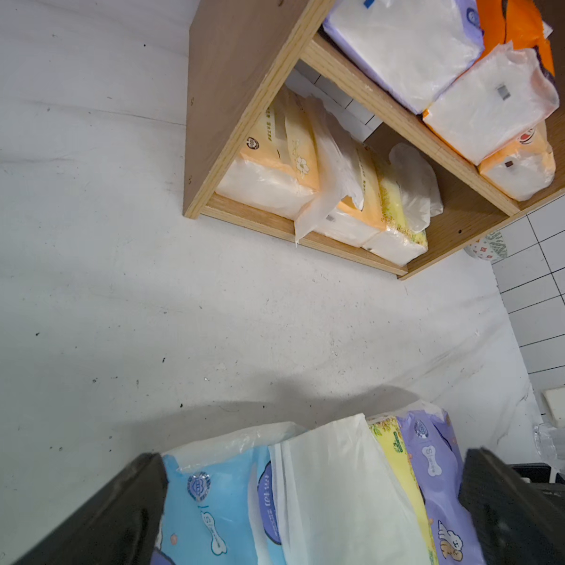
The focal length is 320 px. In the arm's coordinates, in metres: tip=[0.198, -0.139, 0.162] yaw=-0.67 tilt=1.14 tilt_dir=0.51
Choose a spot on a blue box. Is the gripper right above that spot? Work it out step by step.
Blue box: pixel (215, 508)
Spot straight below the gripper: (147, 471)
Offset right in the picture ≈ 0.029 m
Offset up in the picture ≈ -0.017 m
Picture right, in the arm's axes = (cos(yaw), sin(yaw)) = (cos(-0.67), sin(-0.67)) = (0.784, -0.621)
Picture up, in the arm's axes = (-sin(yaw), cos(yaw)) = (0.621, 0.784)
Move = offset right · picture right + offset up · picture up = 0.029 · (0.784, -0.621) + (-0.017) · (0.621, 0.784) = (0.012, -0.031) m
New position = tip + move = (0.198, -0.139) + (0.012, -0.031) = (0.210, -0.170) m
Length of the move = √(0.012² + (-0.031)²) = 0.033 m
Lined up (within 0.02 m)? 0.033 ≥ 0.02, so no
